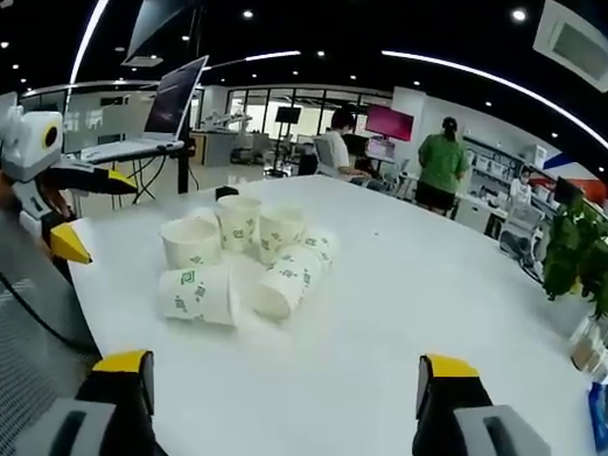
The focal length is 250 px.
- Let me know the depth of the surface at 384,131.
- 2.84 m
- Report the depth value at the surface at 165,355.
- 0.19 m
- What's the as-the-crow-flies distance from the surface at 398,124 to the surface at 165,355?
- 3.26 m
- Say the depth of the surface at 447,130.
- 1.98 m
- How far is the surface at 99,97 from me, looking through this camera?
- 3.42 m
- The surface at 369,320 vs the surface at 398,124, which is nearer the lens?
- The surface at 369,320
